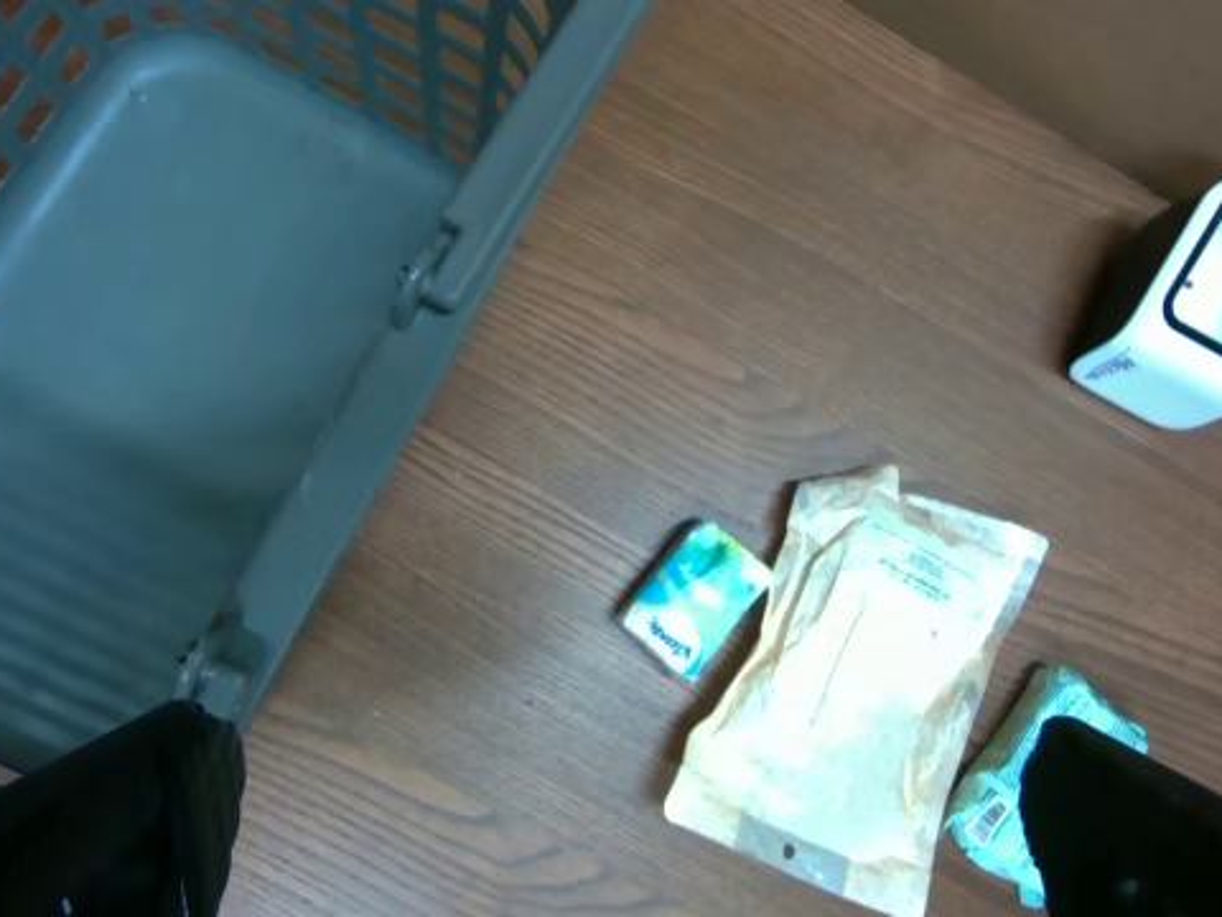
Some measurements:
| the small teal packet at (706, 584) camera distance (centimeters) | 44.0 |
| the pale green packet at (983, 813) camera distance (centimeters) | 45.6 |
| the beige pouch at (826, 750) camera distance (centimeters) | 43.6 |
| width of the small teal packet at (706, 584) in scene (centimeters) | 5.0 |
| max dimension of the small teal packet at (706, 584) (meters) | 0.073 |
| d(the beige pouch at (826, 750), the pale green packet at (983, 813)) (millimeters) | 104 |
